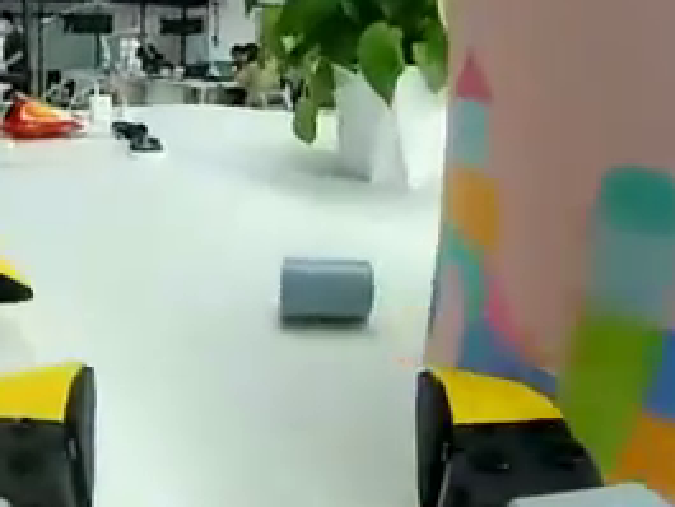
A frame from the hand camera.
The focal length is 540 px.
1. How much more depth does point x=340, y=62 have than point x=467, y=24? A rough figure will do. Say it as you would aloud.
Forty-two centimetres
2. Distance between point x=406, y=57 and point x=497, y=482 please
A rough figure will do. Say it as you would aloud.
Forty-eight centimetres
3. Find the distance between point x=362, y=498 and the camera. A rough figure will do. Say it as you would aloud.
Fifteen centimetres
4. Work out how far point x=230, y=368 is from the camera's viewpoint. A rough figure will do. Say it as you would aloud.
Twenty-two centimetres
5. Which of point x=406, y=57 or point x=538, y=281 is the shorter distance from the camera?
Point x=538, y=281
6. Please report the distance between the lens and point x=497, y=482. A rough figure will do. Say it as you would aloud.
Seven centimetres
7. In the actual world, point x=362, y=498 is how far from point x=230, y=368? A rough figure will do. Say it as you would aloud.
Nine centimetres
